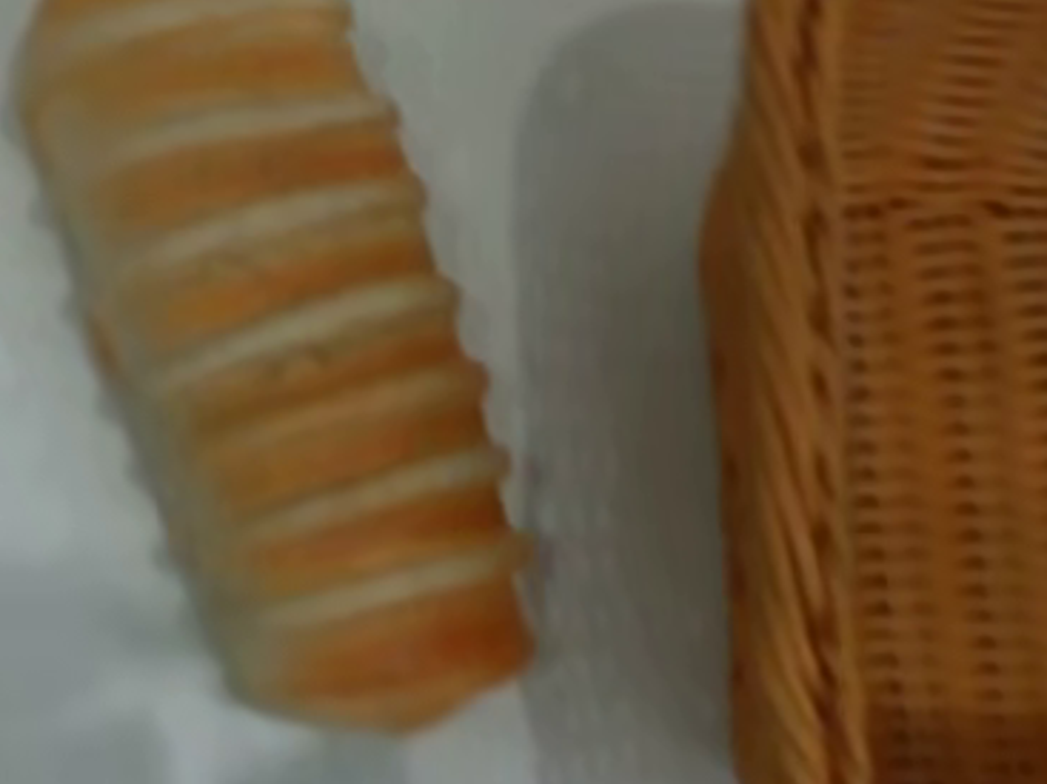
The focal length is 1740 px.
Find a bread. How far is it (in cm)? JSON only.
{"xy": [232, 189], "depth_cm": 23.6}
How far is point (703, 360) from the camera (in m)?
0.316
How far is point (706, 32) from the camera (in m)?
0.321
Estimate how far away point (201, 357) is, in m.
0.238
